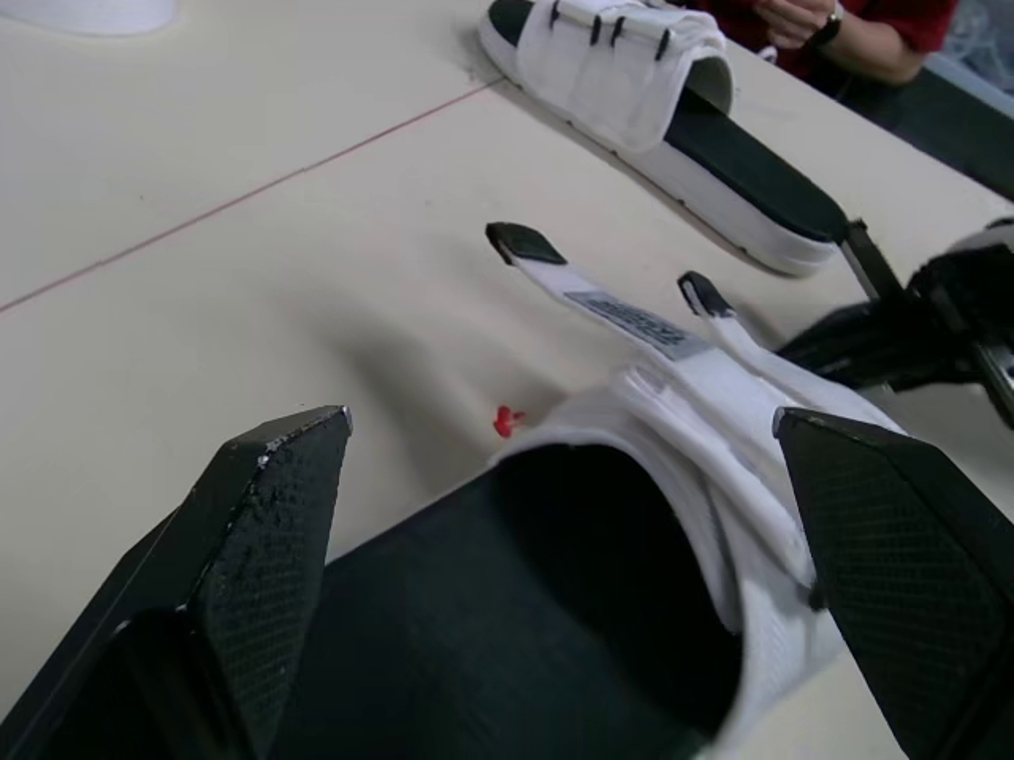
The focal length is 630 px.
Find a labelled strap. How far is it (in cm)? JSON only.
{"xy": [610, 64], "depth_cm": 33.8}
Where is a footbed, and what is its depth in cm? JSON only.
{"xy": [702, 133], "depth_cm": 35.6}
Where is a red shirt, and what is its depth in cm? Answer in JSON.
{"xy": [921, 22], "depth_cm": 90.6}
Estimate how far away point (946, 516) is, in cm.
6.5
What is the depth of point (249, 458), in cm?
7.2
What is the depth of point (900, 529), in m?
0.071
